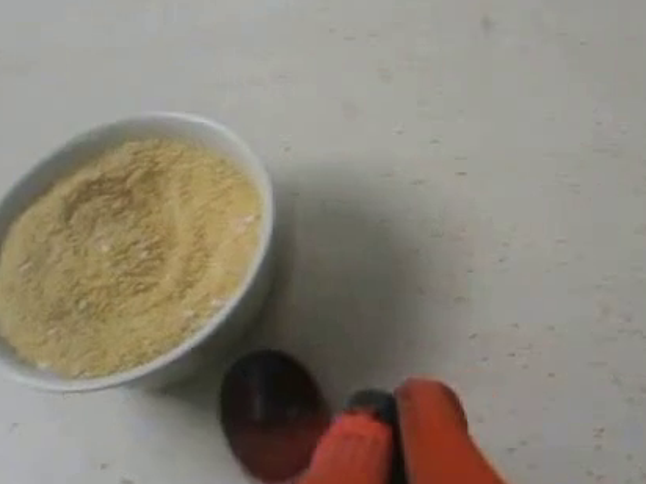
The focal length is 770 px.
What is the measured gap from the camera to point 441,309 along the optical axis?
311 millimetres

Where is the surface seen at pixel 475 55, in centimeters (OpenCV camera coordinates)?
(7.6, -9.3, 38.1)

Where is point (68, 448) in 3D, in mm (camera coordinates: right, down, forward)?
(-103, 84, 327)

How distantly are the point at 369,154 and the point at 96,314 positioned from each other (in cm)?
14.3

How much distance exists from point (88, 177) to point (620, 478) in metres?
0.242

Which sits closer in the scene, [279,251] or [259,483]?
[259,483]

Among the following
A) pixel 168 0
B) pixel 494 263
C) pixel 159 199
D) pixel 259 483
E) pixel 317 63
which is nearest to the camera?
pixel 259 483

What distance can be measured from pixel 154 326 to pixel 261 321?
5.5 centimetres

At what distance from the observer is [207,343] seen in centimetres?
27.7

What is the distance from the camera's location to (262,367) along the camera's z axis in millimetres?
301

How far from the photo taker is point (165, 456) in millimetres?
312

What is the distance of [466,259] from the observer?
320mm

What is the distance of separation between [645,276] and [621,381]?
0.148 ft

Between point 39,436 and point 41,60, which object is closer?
point 39,436

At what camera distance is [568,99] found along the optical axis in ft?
1.148

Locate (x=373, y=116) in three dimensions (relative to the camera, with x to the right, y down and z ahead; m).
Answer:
(0.025, -0.062, 0.379)

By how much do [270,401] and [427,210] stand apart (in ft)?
0.357

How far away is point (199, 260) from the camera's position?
0.312 m

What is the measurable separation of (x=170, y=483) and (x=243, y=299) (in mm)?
82

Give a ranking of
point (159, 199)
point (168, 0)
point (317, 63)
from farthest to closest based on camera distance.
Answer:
point (168, 0) > point (317, 63) > point (159, 199)

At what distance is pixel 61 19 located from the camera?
49.5 cm

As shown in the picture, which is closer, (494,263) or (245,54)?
(494,263)

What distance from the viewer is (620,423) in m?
0.266
